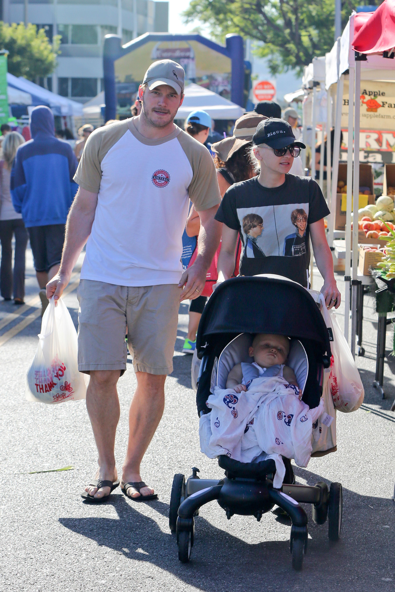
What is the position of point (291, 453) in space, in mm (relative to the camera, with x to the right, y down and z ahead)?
(415, 697, 3309)

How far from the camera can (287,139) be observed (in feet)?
12.7

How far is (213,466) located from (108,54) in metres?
22.4

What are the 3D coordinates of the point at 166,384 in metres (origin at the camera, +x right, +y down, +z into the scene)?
(-0.26, 0.76, 6.41)

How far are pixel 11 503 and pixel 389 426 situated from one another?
2726 mm

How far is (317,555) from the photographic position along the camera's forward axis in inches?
136

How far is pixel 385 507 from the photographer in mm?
4004

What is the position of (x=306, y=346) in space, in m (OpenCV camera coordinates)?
(0.52, 0.24, 3.54)

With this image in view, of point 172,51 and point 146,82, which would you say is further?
point 172,51

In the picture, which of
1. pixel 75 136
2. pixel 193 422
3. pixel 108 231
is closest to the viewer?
pixel 108 231

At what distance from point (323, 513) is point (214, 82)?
23216 mm

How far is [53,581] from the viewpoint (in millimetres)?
3199

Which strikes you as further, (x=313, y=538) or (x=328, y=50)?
(x=328, y=50)

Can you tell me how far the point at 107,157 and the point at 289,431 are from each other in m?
1.72

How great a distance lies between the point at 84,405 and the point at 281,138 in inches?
113

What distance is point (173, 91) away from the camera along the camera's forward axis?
3.93 meters

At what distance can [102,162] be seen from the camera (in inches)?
156

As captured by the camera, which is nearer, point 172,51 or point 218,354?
point 218,354

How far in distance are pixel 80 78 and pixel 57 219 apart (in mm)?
63808

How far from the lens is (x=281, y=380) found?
3461 mm

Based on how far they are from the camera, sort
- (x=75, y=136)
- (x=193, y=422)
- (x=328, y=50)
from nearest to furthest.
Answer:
(x=193, y=422) < (x=328, y=50) < (x=75, y=136)

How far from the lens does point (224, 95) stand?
25281mm

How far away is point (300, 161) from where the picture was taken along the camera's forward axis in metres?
7.25
